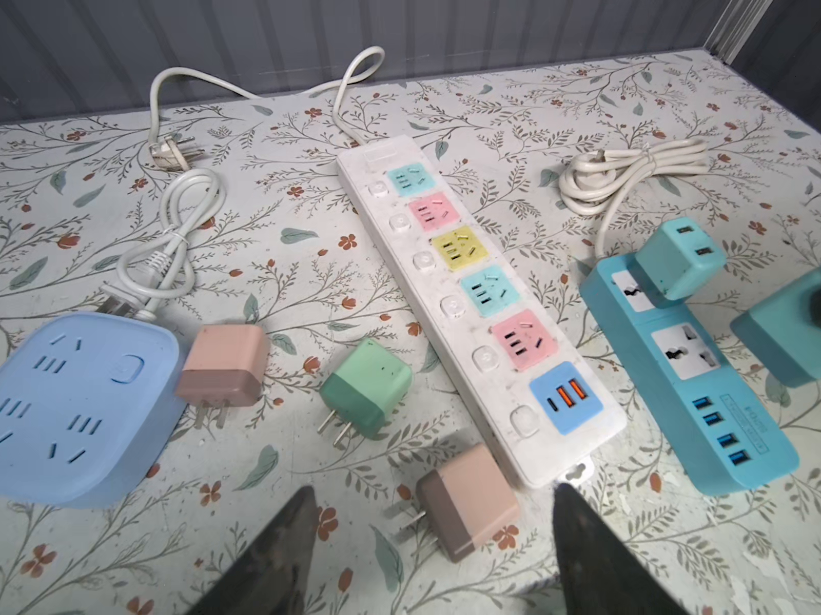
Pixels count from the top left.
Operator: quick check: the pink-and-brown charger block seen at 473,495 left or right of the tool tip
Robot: right
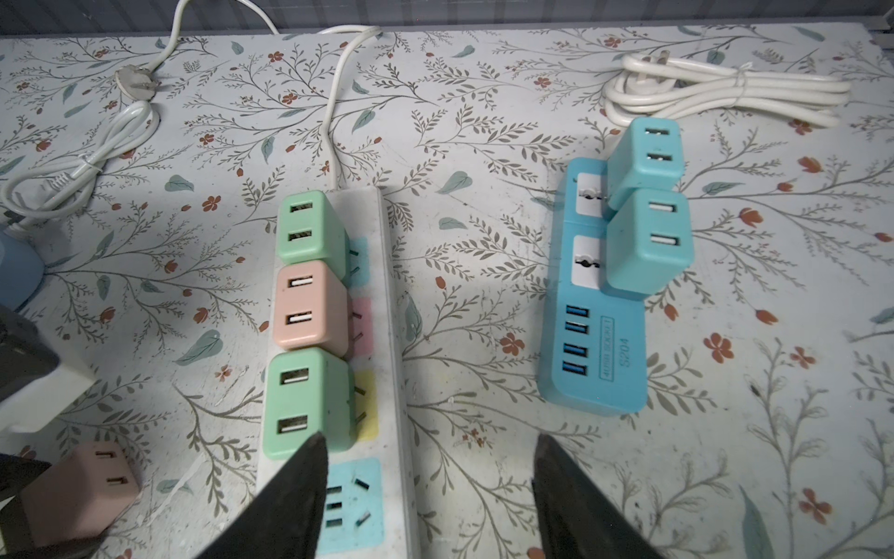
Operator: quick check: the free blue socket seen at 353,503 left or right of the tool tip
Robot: left
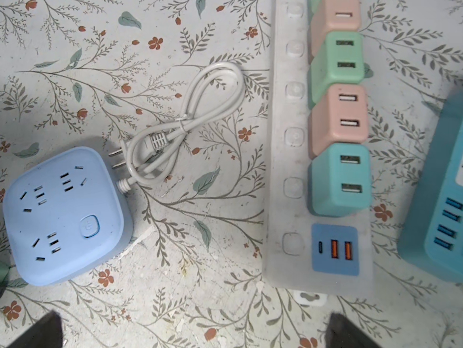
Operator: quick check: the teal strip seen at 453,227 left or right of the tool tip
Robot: right
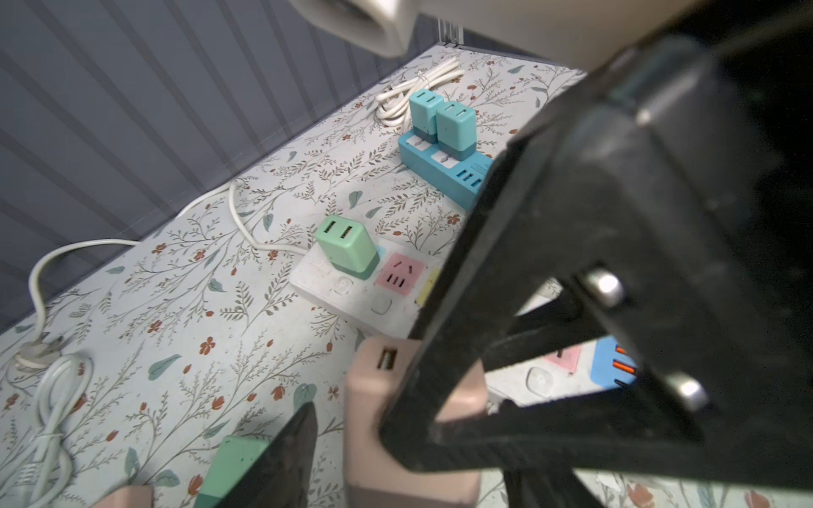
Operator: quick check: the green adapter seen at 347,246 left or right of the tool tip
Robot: left
